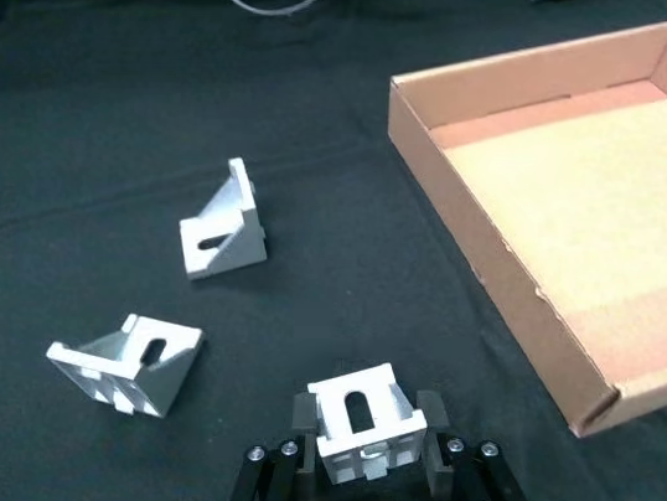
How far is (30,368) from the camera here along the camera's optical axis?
0.698ft

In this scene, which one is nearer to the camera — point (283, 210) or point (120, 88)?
point (283, 210)

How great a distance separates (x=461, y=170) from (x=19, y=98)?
31.0cm

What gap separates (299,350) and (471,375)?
75 mm

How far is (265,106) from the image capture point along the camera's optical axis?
33.0 centimetres

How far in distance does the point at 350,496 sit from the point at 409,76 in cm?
21.8

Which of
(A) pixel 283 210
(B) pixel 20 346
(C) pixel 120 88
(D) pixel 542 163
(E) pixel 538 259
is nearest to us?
(B) pixel 20 346

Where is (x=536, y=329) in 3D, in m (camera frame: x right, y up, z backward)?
(0.083, -0.032, -0.200)

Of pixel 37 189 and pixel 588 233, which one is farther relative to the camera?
pixel 37 189

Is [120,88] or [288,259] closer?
[288,259]

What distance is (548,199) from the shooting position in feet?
0.897

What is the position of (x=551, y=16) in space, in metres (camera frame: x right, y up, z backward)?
(0.183, 0.197, -0.404)

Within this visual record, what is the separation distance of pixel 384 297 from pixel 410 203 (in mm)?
64

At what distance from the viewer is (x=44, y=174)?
291 millimetres

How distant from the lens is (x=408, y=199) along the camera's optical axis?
0.273 meters

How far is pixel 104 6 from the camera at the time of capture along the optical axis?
0.424 metres

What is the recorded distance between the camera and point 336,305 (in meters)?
0.231

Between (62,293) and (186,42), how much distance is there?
23.7 centimetres

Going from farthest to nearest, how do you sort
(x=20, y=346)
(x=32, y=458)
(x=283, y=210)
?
1. (x=283, y=210)
2. (x=20, y=346)
3. (x=32, y=458)

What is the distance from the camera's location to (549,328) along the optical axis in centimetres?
19.0

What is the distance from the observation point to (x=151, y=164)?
0.296 meters

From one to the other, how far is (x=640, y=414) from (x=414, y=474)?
94 mm

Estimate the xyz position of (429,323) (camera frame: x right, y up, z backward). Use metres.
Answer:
(0.044, -0.033, -0.224)
